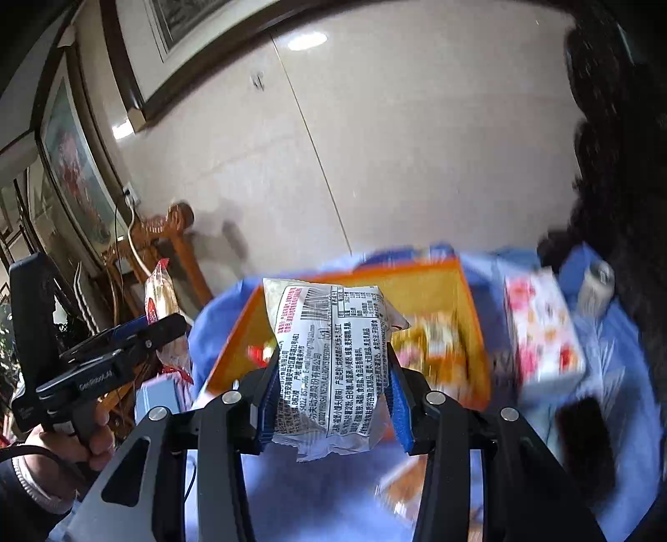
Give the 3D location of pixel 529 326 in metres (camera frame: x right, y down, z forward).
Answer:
(0.241, 0.054, 0.249)

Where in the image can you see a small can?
(596, 288)

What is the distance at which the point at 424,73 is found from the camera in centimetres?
27.8

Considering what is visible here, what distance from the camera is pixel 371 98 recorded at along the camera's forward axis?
33.3 cm

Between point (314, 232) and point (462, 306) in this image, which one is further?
point (314, 232)

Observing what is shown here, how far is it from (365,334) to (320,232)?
45.5 centimetres

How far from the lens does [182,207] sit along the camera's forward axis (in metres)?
0.43

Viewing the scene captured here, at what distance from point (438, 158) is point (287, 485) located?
1.792 feet

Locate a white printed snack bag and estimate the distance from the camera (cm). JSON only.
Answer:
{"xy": [329, 350], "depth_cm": 10.0}

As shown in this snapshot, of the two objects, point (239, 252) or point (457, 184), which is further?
point (239, 252)

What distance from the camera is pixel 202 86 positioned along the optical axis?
14.27 inches

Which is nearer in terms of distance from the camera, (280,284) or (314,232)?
(280,284)

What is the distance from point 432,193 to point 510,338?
0.28 meters

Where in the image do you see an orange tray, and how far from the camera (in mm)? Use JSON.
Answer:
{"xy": [467, 301], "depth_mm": 288}

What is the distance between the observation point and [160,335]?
0.15 meters

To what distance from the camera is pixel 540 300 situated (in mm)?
261

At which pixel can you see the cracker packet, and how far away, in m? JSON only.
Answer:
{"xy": [159, 296], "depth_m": 0.171}

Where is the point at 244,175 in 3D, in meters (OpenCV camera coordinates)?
(-0.192, -0.231, 0.492)

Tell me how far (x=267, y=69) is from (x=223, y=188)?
0.29m

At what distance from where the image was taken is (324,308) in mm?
114

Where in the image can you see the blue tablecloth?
(629, 377)

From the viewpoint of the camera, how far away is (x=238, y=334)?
1.222ft
